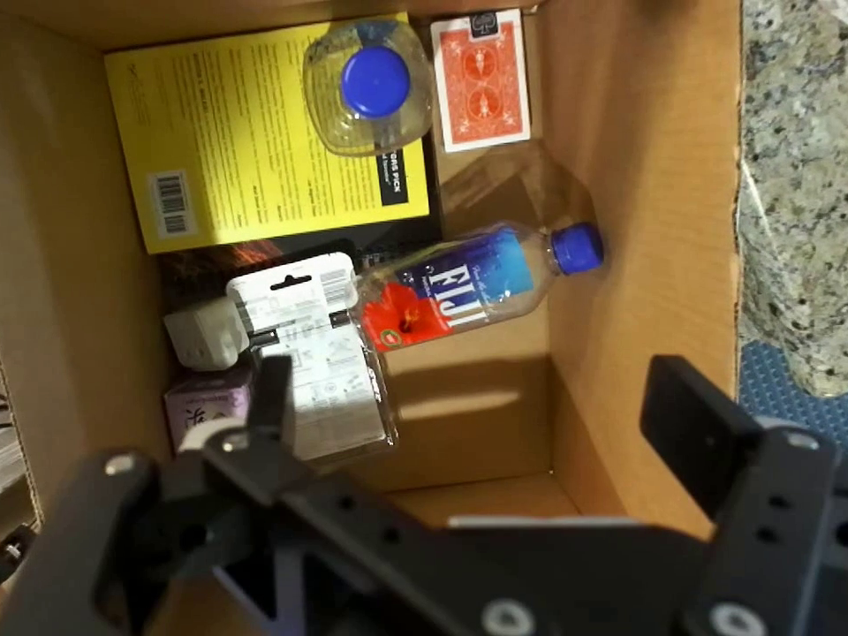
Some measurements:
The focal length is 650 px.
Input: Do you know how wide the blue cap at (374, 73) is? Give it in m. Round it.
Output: 0.03 metres
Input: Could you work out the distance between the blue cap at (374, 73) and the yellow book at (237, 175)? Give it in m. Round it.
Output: 0.20 metres
